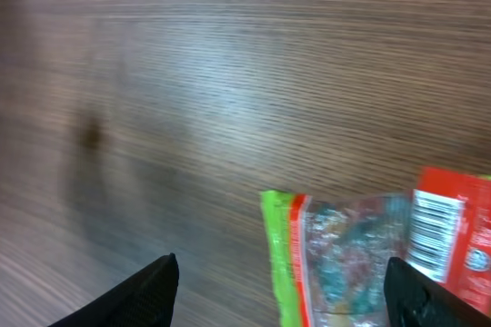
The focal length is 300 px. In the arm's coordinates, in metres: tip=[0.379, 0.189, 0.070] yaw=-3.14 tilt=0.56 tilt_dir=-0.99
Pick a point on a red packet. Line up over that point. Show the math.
Red packet: pixel (468, 207)
Spot straight below the gripper: (318, 235)
Error right in the picture ~ 0.061 m
Error up in the picture ~ 0.019 m
Picture right, in the arm's axes = (cos(yaw), sin(yaw)) = (cos(-3.14), sin(-3.14)) = (-1.000, -0.002)
Picture up, in the arm's axes = (-sin(yaw), cos(yaw)) = (0.002, -1.000)
Move = error right * picture right + error up * picture up = 0.061 * (-1.000, -0.002) + 0.019 * (0.002, -1.000) = (-0.061, -0.019) m
Goal = tip + move = (0.379, 0.189) + (-0.061, -0.019) = (0.318, 0.170) m
Length of the move = sqrt((-0.061)**2 + (-0.019)**2) = 0.064 m
Lined up before the move (within 0.02 m)? 0.064 >= 0.02, so no
